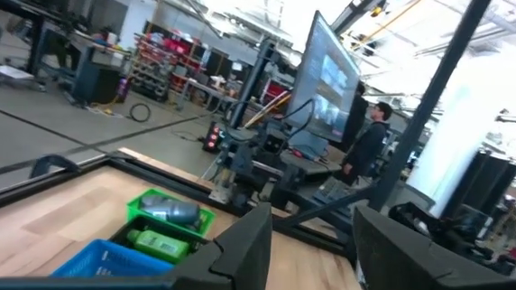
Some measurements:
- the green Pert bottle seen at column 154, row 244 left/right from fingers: left 228 millimetres
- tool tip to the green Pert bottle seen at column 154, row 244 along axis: 307 millimetres
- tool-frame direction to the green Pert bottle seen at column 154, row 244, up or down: down
